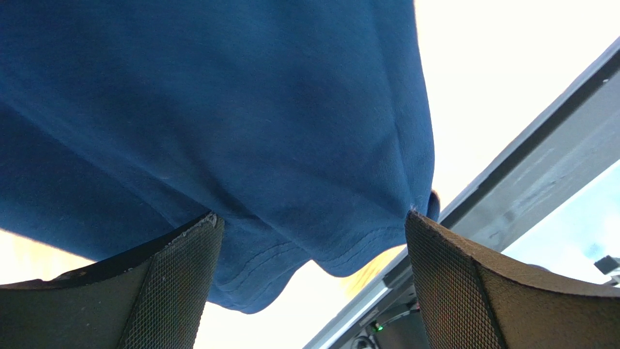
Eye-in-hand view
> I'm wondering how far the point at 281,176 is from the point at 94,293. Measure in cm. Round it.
About 9cm.
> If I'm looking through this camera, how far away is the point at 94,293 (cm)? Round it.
About 6cm.
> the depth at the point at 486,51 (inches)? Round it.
About 6in.
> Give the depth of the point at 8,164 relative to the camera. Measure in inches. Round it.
About 4in.
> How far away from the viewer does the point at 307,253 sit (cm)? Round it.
About 18cm.
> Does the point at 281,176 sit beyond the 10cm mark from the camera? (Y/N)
Y.
